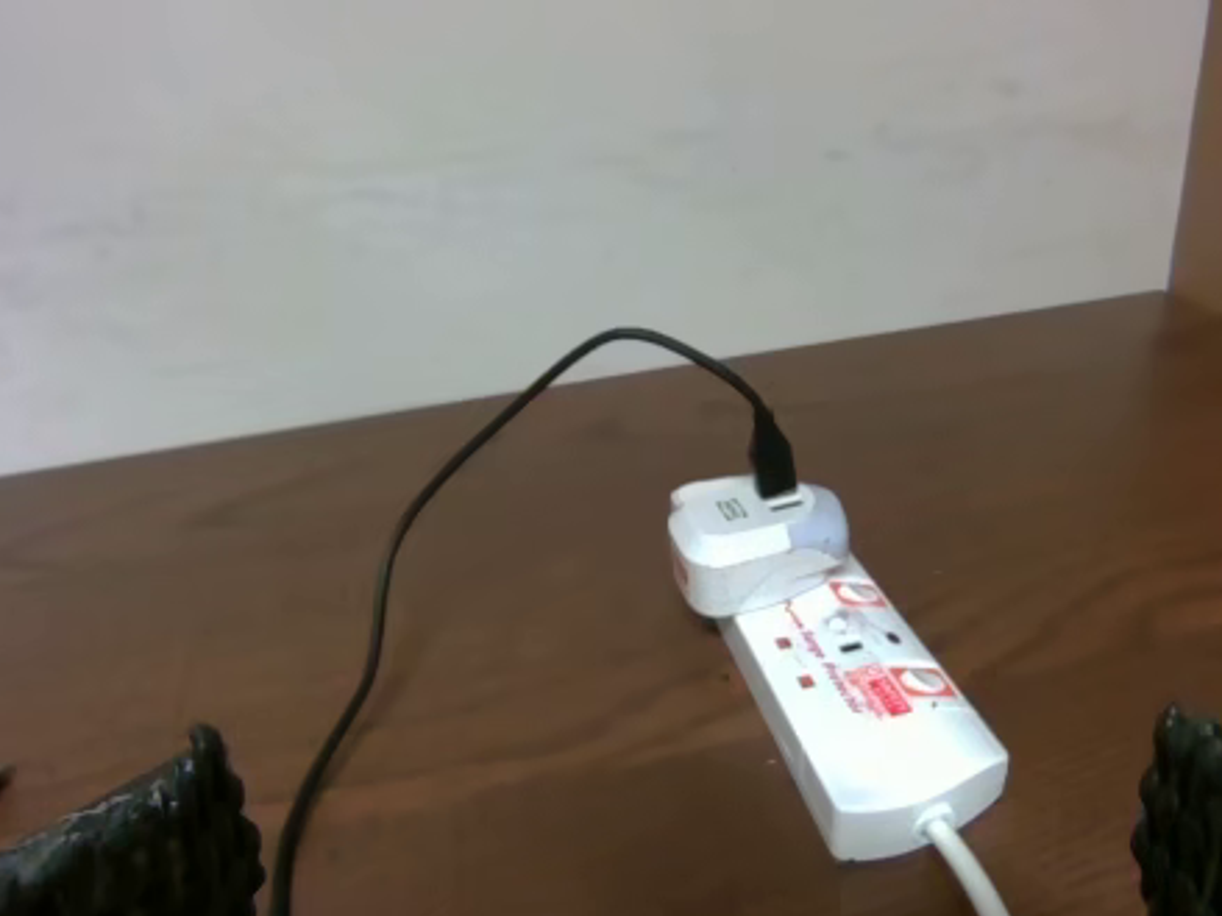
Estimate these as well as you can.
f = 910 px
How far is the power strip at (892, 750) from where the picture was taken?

28.6 cm.

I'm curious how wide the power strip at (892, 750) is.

6.3 cm.

